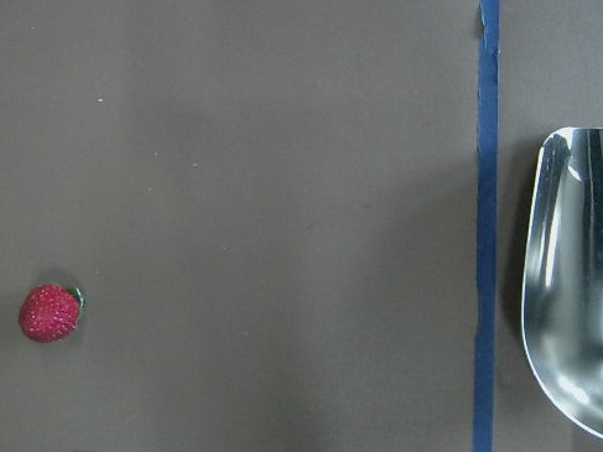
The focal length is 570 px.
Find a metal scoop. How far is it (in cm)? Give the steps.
Location: (572, 265)
Edge pixels: (570, 128), (570, 419)
Apparent size = 419 − 128 = 291 px
True size ≈ 14.1 cm
Distance from the camera = focal length × true size ÷ apparent size = 570 × 14.1 ÷ 291 = 27.6 cm
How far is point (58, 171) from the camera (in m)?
0.333
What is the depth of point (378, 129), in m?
0.313
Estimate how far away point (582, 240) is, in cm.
28.4
